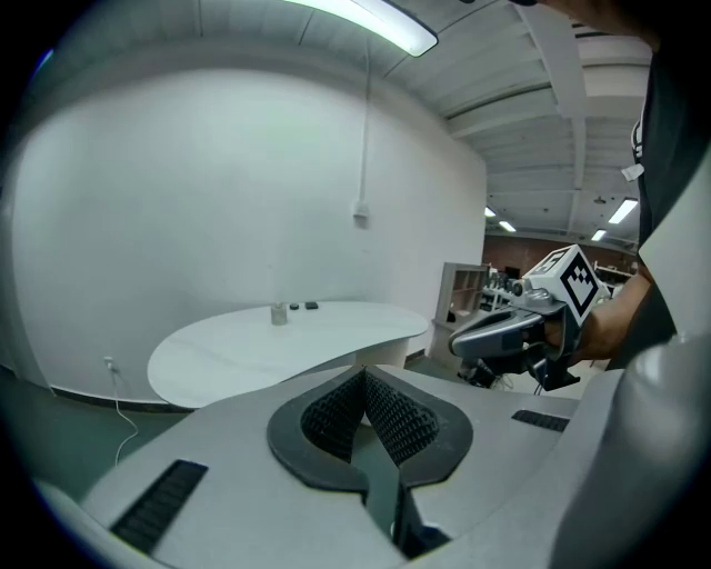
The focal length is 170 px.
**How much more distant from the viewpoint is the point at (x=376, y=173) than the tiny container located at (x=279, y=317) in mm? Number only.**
344

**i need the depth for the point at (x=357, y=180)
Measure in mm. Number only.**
963

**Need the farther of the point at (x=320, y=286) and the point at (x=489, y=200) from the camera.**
point at (x=489, y=200)

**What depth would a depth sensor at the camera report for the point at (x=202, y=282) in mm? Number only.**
677

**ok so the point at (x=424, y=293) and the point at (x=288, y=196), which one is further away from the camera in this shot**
point at (x=424, y=293)

